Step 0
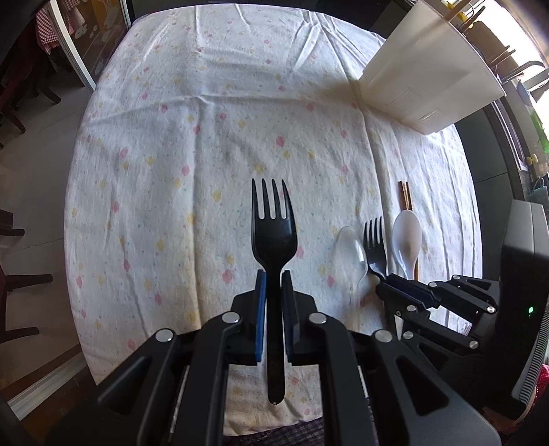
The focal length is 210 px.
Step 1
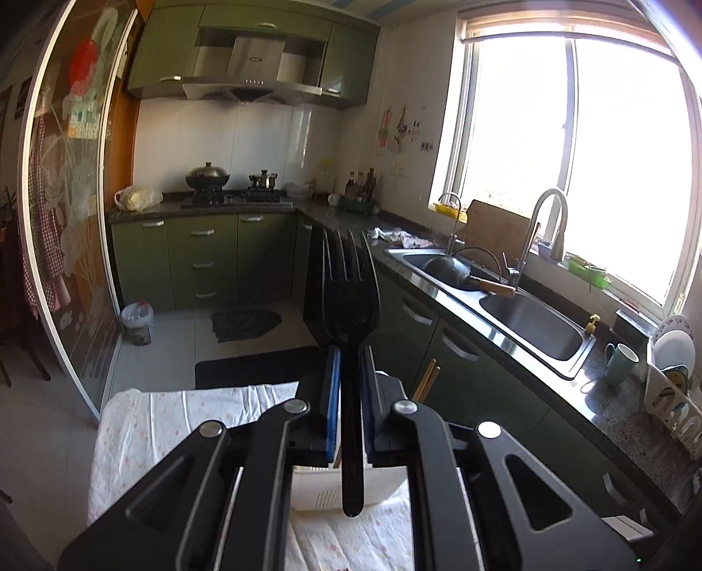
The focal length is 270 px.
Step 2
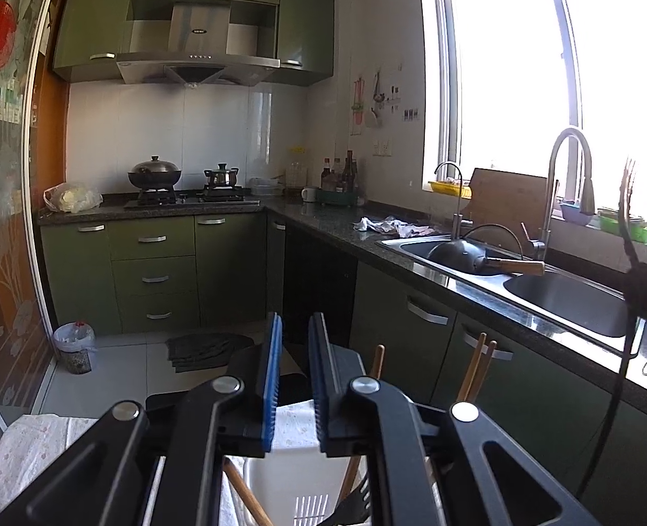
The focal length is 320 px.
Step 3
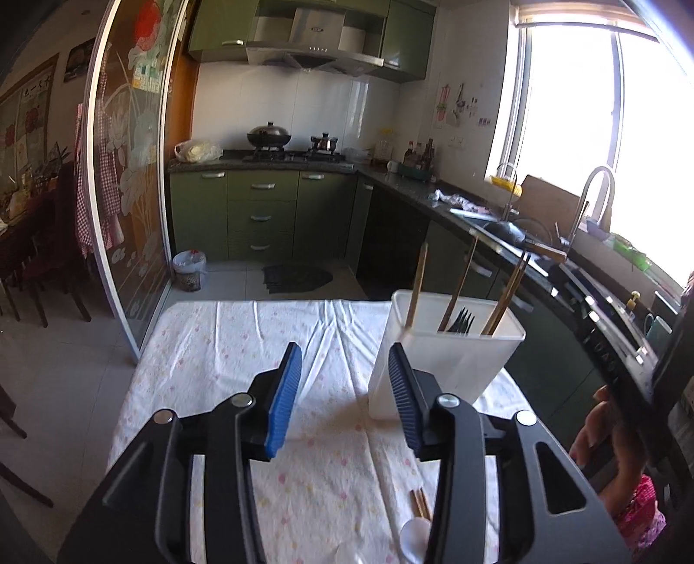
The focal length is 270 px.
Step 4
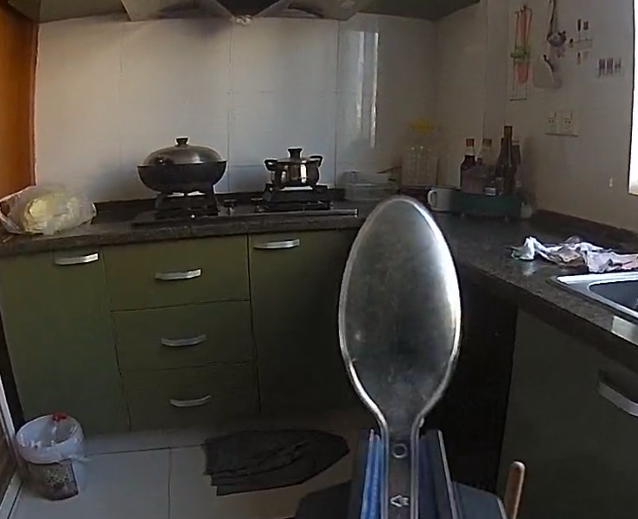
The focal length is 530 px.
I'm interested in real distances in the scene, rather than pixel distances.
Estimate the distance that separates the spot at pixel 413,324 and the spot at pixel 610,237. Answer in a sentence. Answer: The spot at pixel 413,324 and the spot at pixel 610,237 sit about 1415 millimeters from each other.
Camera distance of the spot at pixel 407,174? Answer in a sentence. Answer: Looking through the camera, the spot at pixel 407,174 is about 2267 millimeters away.
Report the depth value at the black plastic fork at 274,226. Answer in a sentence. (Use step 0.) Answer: From the look of it, the black plastic fork at 274,226 is 119 millimeters from the camera.
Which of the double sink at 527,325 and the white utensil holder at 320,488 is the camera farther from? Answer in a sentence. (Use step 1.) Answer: Between the double sink at 527,325 and the white utensil holder at 320,488, the one lying at greater depth is the double sink.
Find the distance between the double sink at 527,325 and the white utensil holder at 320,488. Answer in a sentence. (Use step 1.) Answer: Between the double sink at 527,325 and the white utensil holder at 320,488, the distance is 956 millimeters.
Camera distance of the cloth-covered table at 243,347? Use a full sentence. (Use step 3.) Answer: The distance between the camera and the cloth-covered table at 243,347 comes out to 374 millimeters.
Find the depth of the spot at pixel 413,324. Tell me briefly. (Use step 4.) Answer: The spot at pixel 413,324 sits 120 millimeters from the camera.
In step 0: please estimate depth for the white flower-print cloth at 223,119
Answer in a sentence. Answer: The depth of the white flower-print cloth at 223,119 is 172 millimeters.
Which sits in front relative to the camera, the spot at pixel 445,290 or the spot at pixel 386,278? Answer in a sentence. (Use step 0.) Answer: Checking the spot at pixel 445,290 against the spot at pixel 386,278, the one with less depth is the spot at pixel 445,290.
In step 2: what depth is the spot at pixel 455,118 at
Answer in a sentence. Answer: From the lens, the spot at pixel 455,118 is about 1358 millimeters away.
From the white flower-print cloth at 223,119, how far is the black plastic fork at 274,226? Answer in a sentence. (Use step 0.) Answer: distance from the white flower-print cloth at 223,119 to the black plastic fork at 274,226 is roughly 118 millimeters
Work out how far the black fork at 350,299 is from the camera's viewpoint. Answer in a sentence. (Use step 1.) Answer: The camera is separated from the black fork at 350,299 by 119 millimeters.
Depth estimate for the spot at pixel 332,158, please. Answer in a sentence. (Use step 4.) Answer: The spot at pixel 332,158 lies at roughly 2260 millimeters from the camera.
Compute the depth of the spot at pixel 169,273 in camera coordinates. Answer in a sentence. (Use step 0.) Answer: In camera coordinates, the spot at pixel 169,273 has a depth of 145 millimeters.
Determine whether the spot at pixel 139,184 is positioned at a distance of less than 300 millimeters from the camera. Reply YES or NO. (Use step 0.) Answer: YES
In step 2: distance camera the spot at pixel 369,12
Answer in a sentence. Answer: The z-distance from the camera to the spot at pixel 369,12 is 1505 millimeters.
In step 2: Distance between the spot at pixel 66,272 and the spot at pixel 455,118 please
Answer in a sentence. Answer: The distance of the spot at pixel 66,272 from the spot at pixel 455,118 is about 2139 millimeters.
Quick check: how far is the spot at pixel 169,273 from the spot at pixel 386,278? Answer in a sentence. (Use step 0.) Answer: As the crow flies, the spot at pixel 169,273 to the spot at pixel 386,278 is 189 millimeters.
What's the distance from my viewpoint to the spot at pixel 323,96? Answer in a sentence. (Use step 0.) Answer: The photo places the spot at pixel 323,96 at a depth of 201 millimeters.
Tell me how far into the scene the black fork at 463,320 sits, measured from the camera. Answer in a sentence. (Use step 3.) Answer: The distance from the camera to the black fork at 463,320 is 240 millimeters.
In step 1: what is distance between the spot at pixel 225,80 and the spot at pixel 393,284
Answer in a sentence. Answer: The estimated distance from the spot at pixel 393,284 to the spot at pixel 225,80 is 1597 millimeters.
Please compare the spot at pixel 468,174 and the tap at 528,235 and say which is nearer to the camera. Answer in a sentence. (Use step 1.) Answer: Looking at the spot at pixel 468,174 and the tap at 528,235, the camera sits closer to the tap at 528,235.
